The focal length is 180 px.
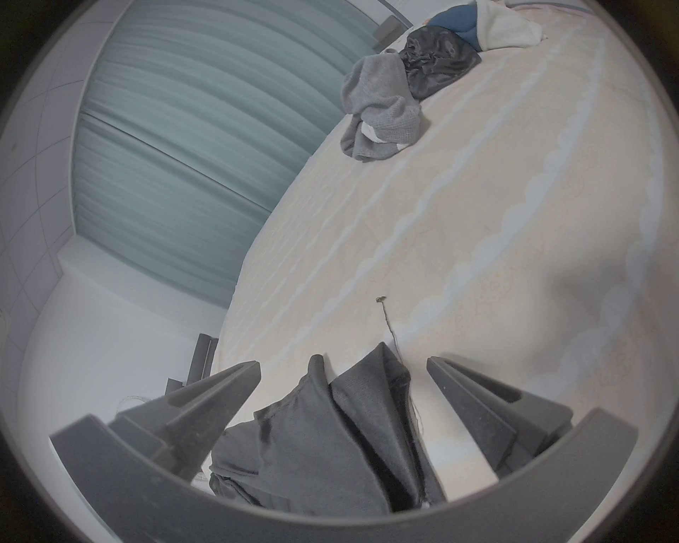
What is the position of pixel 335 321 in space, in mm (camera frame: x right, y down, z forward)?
(-4, 50, 180)

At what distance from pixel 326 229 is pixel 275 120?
50.68 inches

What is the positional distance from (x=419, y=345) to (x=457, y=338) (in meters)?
0.02

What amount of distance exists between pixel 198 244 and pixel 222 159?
37.69 inches

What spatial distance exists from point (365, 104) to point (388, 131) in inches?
2.67

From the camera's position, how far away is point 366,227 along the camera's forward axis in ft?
0.67

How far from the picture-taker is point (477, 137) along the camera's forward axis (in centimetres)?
12.2

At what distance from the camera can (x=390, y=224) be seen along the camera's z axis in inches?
6.87

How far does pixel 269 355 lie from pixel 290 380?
0.09m

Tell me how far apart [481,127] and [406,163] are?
94mm

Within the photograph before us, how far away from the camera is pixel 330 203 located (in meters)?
0.33

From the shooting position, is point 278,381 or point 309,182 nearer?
point 278,381

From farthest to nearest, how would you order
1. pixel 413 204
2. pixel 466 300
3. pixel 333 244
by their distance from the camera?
pixel 333 244 > pixel 413 204 > pixel 466 300

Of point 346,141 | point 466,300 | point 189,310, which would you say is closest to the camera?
point 466,300

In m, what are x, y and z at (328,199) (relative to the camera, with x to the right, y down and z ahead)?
(-0.023, -0.144, 0.353)

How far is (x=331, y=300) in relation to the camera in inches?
7.88

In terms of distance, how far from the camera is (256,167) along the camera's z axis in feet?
3.97

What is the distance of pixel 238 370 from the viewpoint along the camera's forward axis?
7.3cm

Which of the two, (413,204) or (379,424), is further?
(413,204)

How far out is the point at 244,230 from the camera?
5.211 ft

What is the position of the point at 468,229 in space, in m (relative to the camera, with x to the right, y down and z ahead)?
(0.089, -0.029, 0.108)

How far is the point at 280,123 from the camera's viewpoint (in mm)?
1028

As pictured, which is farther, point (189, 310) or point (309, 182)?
point (189, 310)
